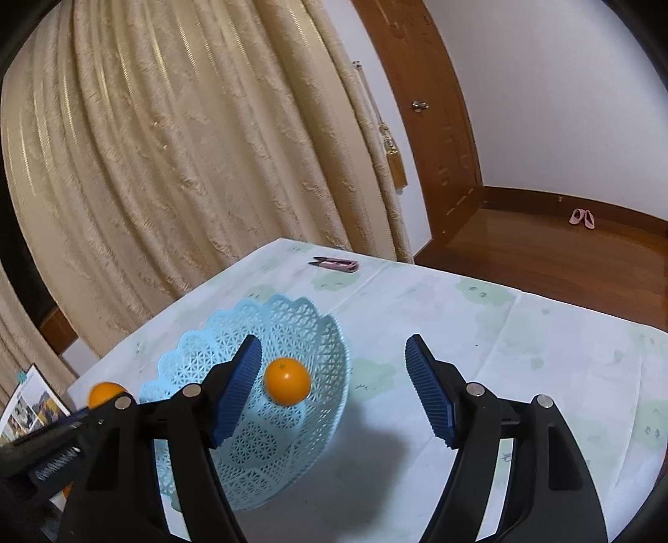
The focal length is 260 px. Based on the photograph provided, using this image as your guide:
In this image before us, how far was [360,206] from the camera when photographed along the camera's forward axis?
88.8 cm

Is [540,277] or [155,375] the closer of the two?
[155,375]

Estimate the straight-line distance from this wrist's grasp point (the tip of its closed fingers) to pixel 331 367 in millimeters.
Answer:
68

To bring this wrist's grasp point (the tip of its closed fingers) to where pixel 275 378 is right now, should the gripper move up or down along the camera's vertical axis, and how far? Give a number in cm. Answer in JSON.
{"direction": "down", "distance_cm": 4.3}

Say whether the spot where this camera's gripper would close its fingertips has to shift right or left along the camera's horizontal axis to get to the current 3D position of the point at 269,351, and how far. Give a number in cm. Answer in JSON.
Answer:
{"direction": "left", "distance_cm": 6.5}

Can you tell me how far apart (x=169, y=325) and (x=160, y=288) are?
31.9 cm

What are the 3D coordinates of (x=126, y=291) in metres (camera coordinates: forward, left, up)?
(0.487, 0.507, -0.044)

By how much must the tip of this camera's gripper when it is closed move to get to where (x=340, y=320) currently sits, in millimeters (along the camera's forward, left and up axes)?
(146, -9, -15)

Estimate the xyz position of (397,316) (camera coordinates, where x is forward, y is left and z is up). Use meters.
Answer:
(0.249, -0.067, -0.043)

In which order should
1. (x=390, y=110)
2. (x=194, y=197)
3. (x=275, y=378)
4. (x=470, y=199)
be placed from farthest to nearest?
(x=470, y=199)
(x=390, y=110)
(x=194, y=197)
(x=275, y=378)

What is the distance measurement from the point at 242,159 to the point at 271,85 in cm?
26.0

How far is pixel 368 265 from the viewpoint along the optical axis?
1.149 feet

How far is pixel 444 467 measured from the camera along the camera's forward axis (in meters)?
0.114

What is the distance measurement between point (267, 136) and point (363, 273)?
1.922 feet

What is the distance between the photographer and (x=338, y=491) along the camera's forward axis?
124 millimetres

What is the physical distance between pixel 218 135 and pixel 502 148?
6.965ft

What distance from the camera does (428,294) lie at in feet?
0.850

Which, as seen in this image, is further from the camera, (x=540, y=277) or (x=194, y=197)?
(x=540, y=277)

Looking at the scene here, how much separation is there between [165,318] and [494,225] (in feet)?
6.884

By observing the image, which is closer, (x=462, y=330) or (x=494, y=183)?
(x=462, y=330)

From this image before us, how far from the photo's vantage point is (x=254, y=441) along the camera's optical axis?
17.3 cm

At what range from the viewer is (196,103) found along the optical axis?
1.841 ft

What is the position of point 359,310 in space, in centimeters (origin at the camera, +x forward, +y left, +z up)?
(27.7, -3.1, -4.1)

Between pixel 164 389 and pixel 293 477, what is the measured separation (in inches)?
7.52

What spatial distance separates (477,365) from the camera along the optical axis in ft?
0.550

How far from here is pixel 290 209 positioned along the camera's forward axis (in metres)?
0.778

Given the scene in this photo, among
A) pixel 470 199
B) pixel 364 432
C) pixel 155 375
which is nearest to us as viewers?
pixel 364 432
